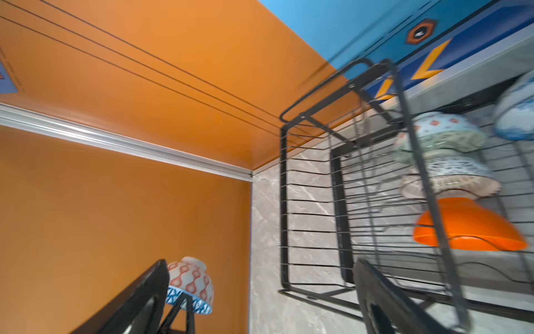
How far must the arm move sideways so the gripper is aligned with the bowl seen at (442, 130), in inches?
Answer: right 10.6 inches
Along the approach direction, how far is the bowl seen at (442, 130) past the fingertips, in inches?
Answer: about 7.9 inches
